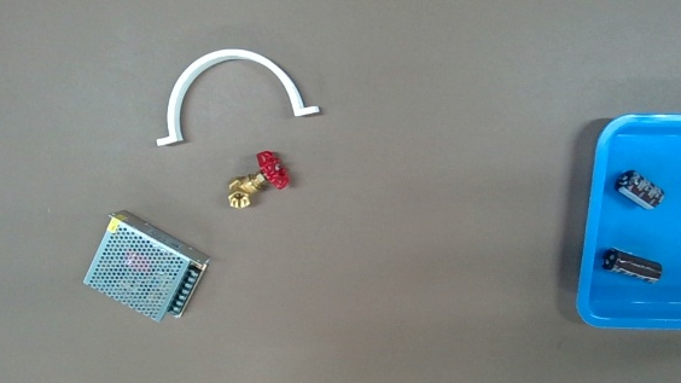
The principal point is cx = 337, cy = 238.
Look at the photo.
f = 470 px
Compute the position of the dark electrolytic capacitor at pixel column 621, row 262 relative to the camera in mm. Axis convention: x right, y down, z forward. (352, 30, 575)
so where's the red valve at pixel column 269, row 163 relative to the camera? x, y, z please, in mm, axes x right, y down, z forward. (-79, -88, 552)
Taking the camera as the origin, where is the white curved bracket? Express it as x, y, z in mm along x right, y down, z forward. (-151, -208, 547)
